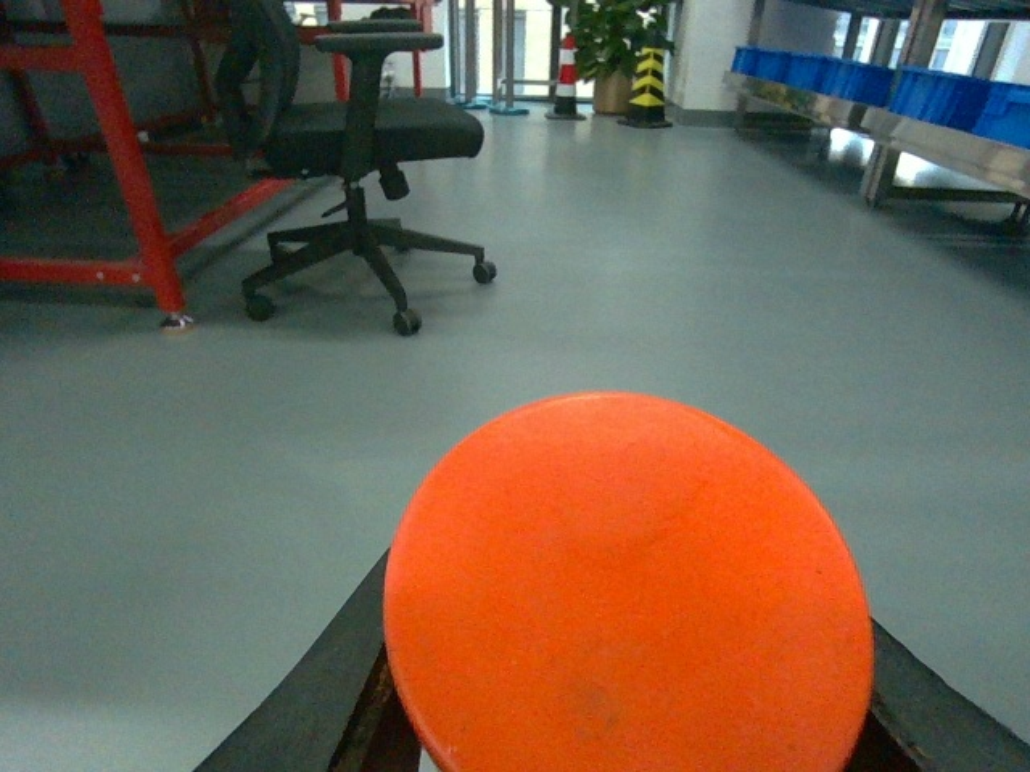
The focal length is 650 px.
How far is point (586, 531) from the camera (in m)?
0.07
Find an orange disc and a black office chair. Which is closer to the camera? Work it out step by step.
Orange disc: pixel (630, 586), depth ≈ 6.2 cm
Black office chair: pixel (361, 151), depth ≈ 131.0 cm
Comparison: 6.2 < 131.0
Answer: orange disc
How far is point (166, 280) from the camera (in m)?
1.42
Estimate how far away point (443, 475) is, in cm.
6.8
